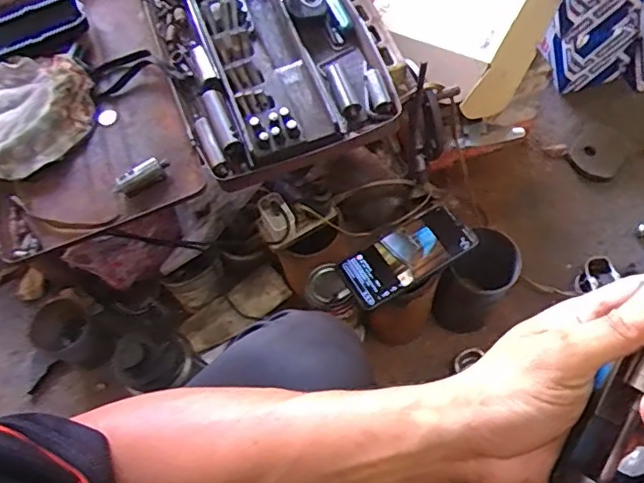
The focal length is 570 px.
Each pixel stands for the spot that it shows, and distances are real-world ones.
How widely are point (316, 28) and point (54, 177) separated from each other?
325mm

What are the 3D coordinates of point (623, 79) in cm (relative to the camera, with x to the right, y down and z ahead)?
(56.1, -30.2, 102.0)

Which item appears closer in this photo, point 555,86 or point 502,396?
point 502,396

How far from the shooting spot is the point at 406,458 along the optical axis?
282mm

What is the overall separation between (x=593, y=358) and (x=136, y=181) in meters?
0.475

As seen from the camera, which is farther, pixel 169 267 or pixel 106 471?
pixel 169 267

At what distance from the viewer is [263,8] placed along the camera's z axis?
2.218 feet

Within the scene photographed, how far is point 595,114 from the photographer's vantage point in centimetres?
99.8

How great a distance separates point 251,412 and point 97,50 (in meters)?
0.524

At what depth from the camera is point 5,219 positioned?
59.7cm

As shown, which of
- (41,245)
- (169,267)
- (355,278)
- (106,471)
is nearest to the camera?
(106,471)

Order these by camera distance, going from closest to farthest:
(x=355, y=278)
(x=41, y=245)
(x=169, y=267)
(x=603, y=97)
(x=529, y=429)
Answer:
(x=529, y=429) → (x=41, y=245) → (x=355, y=278) → (x=169, y=267) → (x=603, y=97)

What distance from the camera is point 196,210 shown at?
0.877 meters

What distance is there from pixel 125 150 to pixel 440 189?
0.502m

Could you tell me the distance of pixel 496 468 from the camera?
266 mm

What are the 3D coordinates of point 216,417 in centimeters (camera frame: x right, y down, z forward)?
(-6.0, 10.1, 33.5)

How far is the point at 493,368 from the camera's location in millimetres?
265

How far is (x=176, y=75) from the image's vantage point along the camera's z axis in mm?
646

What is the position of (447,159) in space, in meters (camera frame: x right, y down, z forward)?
(0.217, -0.141, 0.975)

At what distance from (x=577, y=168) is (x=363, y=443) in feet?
2.687

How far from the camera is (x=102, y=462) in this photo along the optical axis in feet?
1.067

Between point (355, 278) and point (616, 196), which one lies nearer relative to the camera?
point (355, 278)

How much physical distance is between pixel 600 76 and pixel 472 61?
0.418 meters
